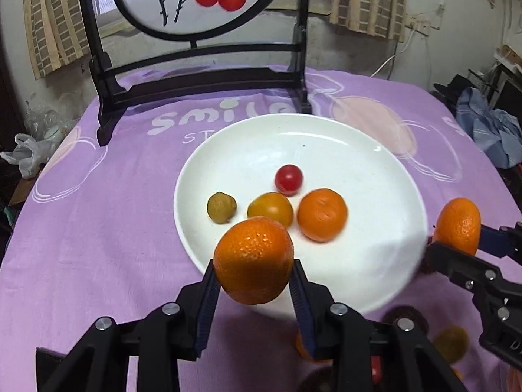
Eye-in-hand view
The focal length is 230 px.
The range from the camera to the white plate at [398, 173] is 230 millimeters.
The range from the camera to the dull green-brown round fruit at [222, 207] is 203 millimeters.
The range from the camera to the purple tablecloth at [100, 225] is 214 millimeters.
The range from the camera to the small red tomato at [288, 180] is 219 millimeters.
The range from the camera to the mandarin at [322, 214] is 183 millimeters.
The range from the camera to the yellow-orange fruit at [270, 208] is 187 millimeters.
